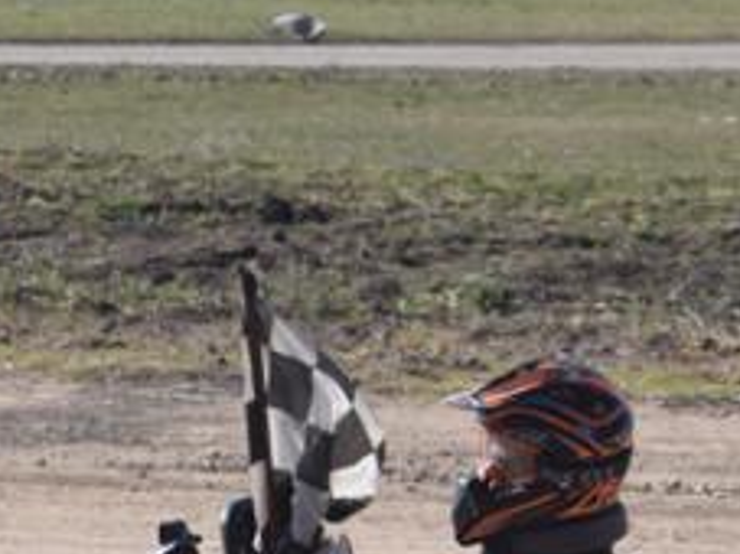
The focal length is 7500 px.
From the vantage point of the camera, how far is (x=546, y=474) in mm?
15405

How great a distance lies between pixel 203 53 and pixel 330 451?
60944mm

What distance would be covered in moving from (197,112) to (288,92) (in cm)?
437

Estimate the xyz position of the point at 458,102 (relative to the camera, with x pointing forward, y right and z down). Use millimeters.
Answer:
(65601, 769, -1524)

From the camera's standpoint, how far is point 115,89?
6653cm

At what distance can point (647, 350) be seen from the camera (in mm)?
35170

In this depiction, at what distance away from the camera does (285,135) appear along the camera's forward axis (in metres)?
58.1

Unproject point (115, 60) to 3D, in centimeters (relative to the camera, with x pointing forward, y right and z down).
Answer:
(7417, -251, -214)

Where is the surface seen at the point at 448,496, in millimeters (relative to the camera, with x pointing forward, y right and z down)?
(27083, 282, 794)

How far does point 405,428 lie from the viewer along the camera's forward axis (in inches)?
1202

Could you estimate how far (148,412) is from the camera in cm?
3153

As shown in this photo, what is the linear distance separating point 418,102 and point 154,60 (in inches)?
371

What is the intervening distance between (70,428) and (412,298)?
7.34 metres

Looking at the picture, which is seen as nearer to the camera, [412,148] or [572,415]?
[572,415]

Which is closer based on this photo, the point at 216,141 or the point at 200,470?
the point at 200,470

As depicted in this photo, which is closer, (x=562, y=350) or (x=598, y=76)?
(x=562, y=350)

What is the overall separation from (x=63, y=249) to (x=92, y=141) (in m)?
15.0

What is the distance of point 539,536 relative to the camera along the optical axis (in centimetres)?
1557

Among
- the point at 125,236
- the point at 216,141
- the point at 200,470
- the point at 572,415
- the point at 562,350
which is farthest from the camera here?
the point at 216,141

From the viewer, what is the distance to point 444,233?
41449mm

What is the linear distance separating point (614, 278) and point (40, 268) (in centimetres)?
319

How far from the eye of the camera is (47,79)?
6811cm

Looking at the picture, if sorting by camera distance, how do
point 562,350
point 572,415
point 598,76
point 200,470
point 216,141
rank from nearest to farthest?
point 572,415, point 200,470, point 562,350, point 216,141, point 598,76
